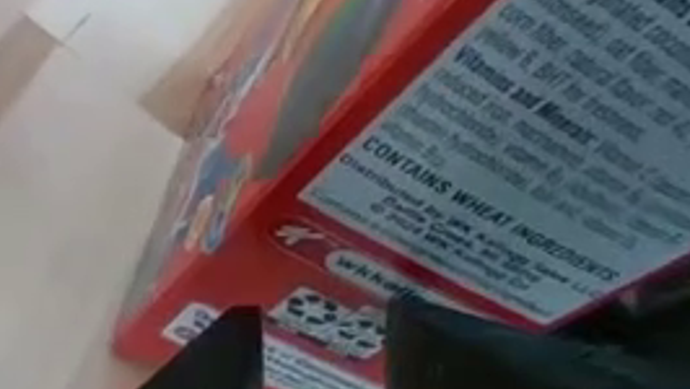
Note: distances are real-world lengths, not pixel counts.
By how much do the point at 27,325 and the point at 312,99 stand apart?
0.075 metres

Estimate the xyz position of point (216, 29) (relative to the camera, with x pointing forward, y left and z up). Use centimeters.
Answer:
(21.8, 3.4, 4.3)

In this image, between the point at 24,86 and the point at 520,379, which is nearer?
the point at 520,379

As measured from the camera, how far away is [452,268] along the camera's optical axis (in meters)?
0.111

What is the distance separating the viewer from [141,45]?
198mm

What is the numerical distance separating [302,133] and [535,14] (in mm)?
35

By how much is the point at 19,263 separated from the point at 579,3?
0.370 ft

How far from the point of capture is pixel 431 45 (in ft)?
0.292

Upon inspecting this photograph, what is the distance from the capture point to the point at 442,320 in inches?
3.66

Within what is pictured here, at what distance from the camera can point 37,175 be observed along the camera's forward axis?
0.529ft

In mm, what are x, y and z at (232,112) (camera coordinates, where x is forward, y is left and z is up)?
(152, 21, 15)

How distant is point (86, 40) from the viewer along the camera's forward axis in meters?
0.187

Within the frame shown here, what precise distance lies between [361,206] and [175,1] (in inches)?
5.01

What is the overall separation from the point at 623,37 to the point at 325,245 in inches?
1.82

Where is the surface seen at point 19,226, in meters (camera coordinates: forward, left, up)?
(0.154, 0.062, -0.006)

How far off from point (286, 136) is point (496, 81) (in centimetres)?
3.3

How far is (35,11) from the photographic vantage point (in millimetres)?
180

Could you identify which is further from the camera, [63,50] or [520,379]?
[63,50]

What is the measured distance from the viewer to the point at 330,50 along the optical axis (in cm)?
11.3

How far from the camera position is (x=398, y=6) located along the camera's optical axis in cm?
9.8
